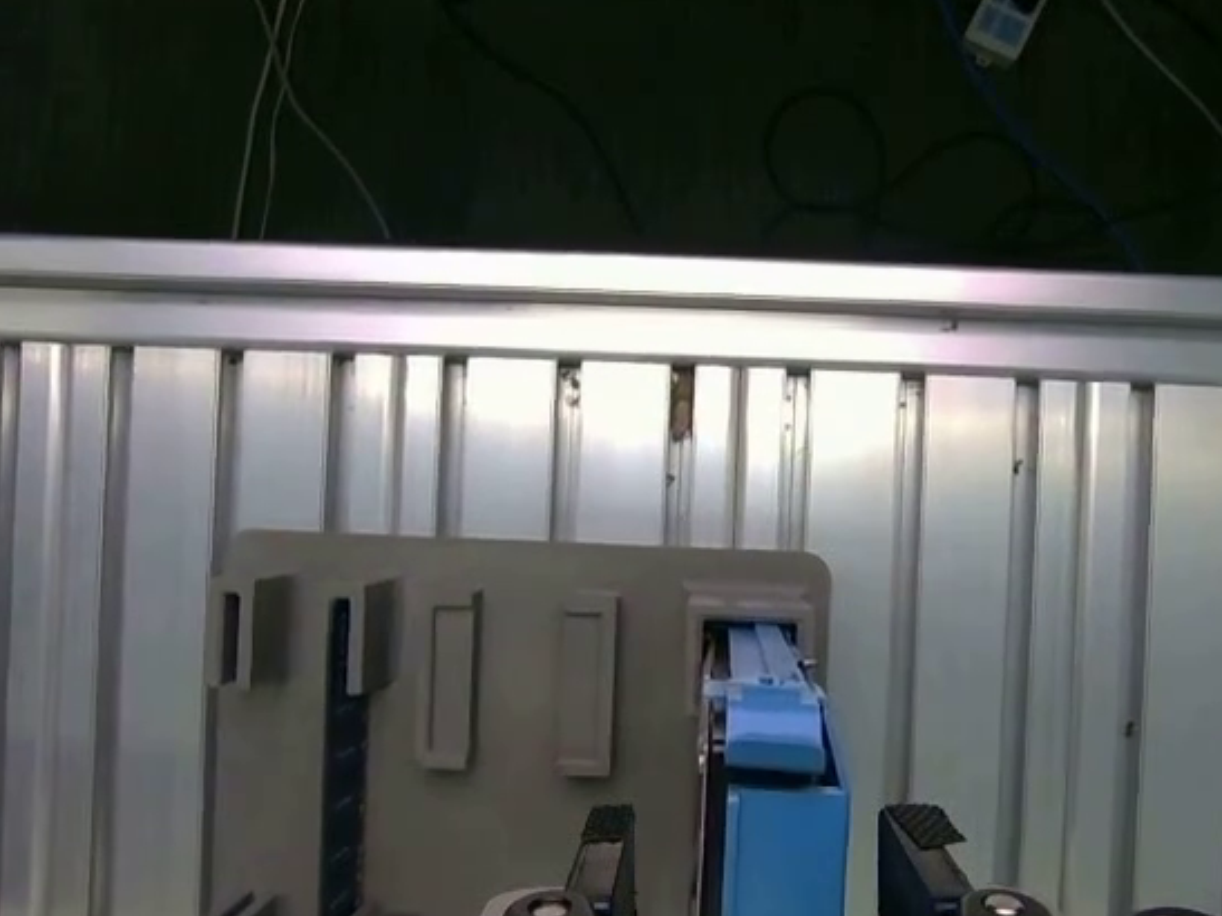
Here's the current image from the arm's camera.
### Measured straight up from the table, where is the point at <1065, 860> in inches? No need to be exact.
0 inches

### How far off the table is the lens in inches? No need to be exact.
12 inches

